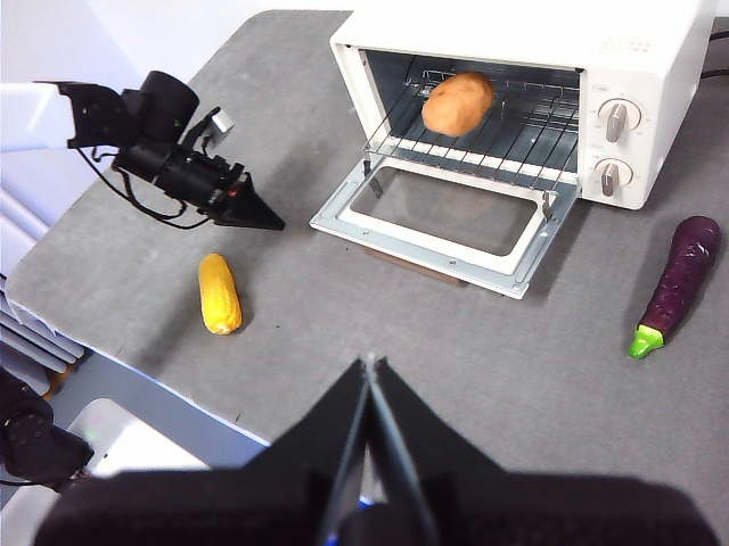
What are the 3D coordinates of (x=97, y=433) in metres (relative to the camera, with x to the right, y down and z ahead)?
(-0.331, 0.195, 0.618)

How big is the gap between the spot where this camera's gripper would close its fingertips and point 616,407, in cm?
42.8

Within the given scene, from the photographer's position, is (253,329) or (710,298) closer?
(710,298)

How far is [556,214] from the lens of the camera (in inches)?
22.99

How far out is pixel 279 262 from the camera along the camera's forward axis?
2.307ft

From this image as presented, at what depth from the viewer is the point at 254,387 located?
0.600 metres

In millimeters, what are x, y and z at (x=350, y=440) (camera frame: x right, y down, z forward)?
(-4, 30, 89)

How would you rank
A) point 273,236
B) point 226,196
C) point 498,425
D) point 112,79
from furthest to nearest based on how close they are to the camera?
point 112,79
point 273,236
point 226,196
point 498,425

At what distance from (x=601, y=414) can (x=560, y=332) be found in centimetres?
9.1

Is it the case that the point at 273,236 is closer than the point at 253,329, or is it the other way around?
the point at 253,329

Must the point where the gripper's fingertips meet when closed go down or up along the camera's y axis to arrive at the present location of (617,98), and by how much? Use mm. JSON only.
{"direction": "up", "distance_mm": 180}

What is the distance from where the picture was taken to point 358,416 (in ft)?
0.327

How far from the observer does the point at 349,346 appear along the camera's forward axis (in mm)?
600

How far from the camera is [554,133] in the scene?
1.909 ft

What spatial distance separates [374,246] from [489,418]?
237 millimetres

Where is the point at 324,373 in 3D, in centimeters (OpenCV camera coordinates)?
(-5.7, 11.8, 58.7)

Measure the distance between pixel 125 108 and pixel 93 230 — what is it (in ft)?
1.307

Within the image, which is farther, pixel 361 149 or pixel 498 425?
pixel 361 149

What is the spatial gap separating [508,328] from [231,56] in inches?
32.86

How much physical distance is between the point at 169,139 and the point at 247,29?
657 mm

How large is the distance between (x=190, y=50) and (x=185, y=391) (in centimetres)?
103.8

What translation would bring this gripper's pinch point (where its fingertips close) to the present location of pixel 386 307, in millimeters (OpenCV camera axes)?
(16, 18, 483)

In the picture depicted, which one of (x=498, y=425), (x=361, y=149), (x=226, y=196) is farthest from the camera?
(x=361, y=149)

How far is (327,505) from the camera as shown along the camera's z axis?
0.233 ft

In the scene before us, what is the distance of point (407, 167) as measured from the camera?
703 mm

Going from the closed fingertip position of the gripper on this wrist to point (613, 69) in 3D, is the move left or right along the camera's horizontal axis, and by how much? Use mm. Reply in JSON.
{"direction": "right", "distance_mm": 204}

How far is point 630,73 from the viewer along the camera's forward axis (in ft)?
1.421
